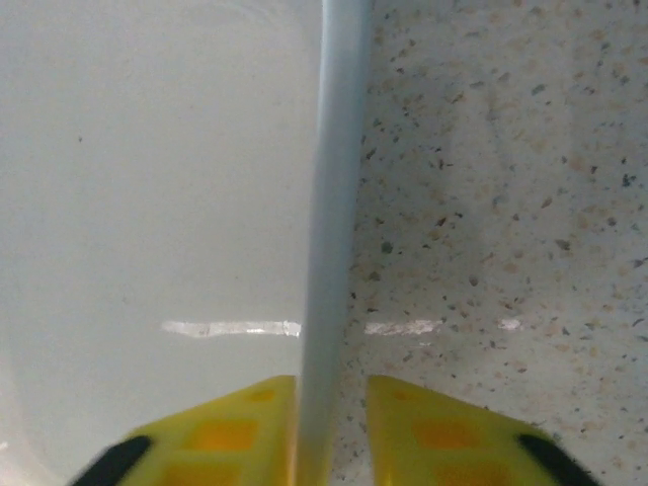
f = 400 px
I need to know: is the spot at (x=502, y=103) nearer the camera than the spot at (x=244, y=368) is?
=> Yep.
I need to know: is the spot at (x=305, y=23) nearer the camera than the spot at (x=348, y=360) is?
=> Yep.
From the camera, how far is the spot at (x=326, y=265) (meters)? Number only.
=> 0.126
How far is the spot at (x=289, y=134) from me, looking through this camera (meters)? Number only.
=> 0.117
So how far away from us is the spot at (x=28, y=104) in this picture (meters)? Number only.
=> 0.130
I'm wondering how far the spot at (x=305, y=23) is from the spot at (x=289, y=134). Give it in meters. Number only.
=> 0.030
